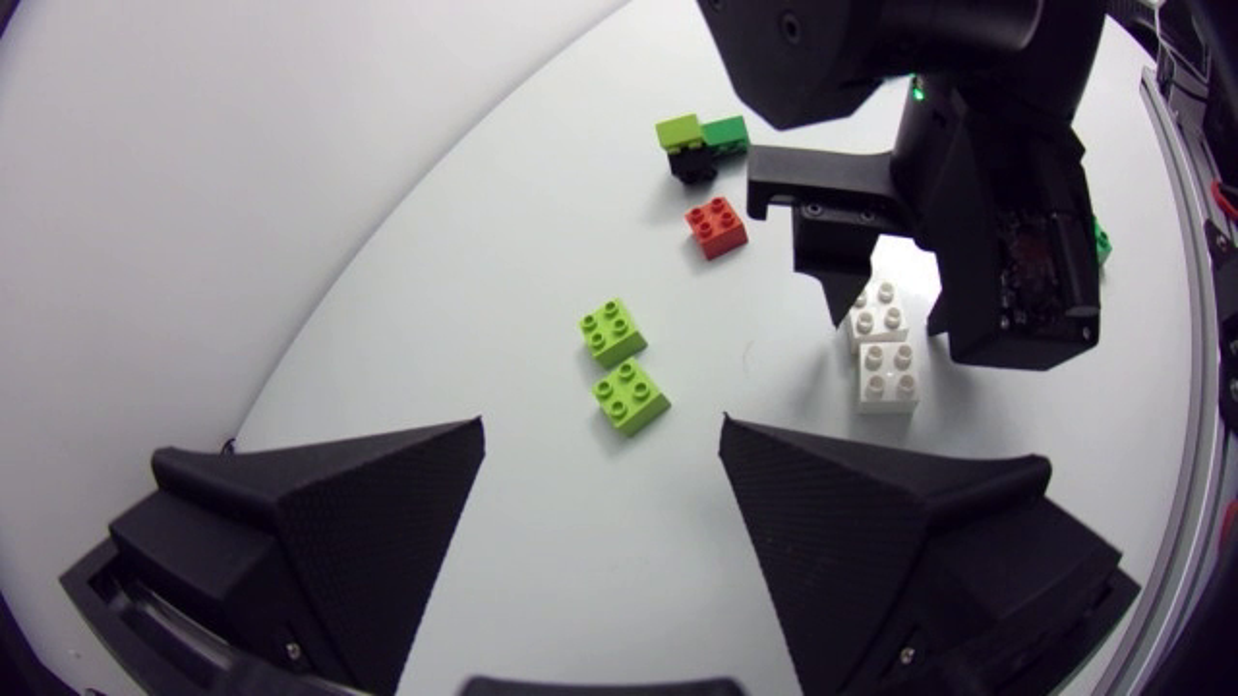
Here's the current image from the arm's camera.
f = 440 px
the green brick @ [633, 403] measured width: 3 centimetres.
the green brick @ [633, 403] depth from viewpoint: 23 centimetres.
